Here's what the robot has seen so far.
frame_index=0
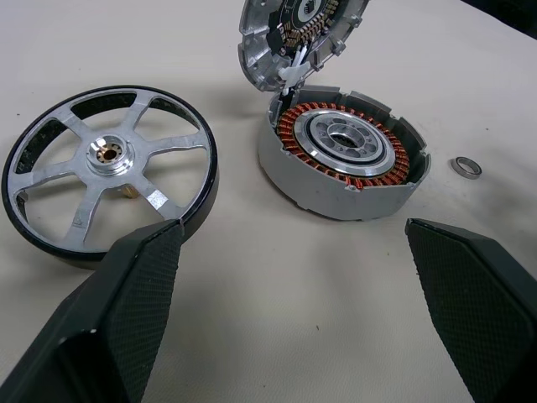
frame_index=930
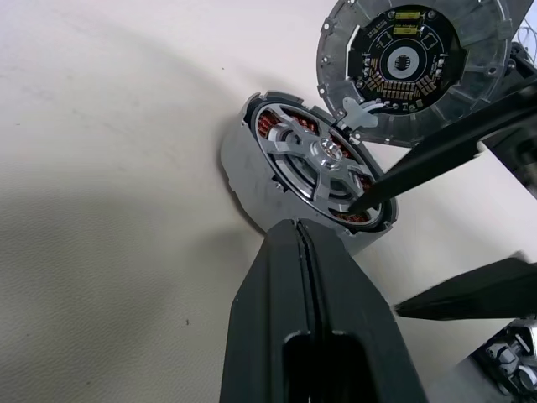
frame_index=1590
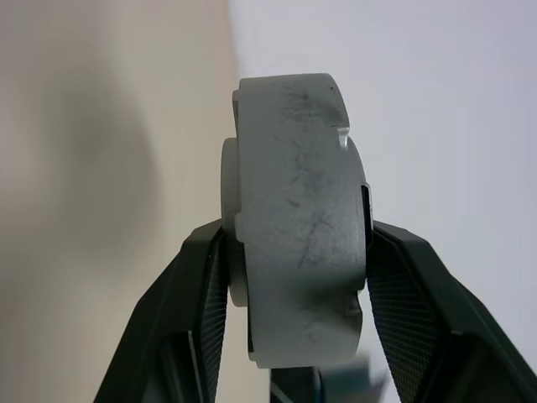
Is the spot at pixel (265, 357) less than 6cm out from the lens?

no

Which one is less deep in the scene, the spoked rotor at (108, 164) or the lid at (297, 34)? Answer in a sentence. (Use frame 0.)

Checking the spoked rotor at (108, 164) against the lid at (297, 34), the one with less depth is the spoked rotor.

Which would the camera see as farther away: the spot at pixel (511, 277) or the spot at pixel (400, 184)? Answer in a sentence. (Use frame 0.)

Of the spot at pixel (511, 277) and the spot at pixel (400, 184), the more distant from the viewpoint is the spot at pixel (400, 184).

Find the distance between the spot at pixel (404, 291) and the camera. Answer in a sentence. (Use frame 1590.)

The spot at pixel (404, 291) is at a depth of 7.0cm.

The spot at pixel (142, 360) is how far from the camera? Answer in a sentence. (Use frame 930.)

The spot at pixel (142, 360) lies at roughly 9.5cm from the camera.

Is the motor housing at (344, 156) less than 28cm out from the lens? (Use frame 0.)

yes

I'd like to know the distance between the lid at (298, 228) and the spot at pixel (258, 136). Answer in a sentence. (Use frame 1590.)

The 3D distance between the lid at (298, 228) and the spot at pixel (258, 136) comes to 2.5cm.

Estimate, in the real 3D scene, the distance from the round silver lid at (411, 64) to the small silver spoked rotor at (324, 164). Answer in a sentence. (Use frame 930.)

The segment joining the round silver lid at (411, 64) and the small silver spoked rotor at (324, 164) has a length of 5.9cm.

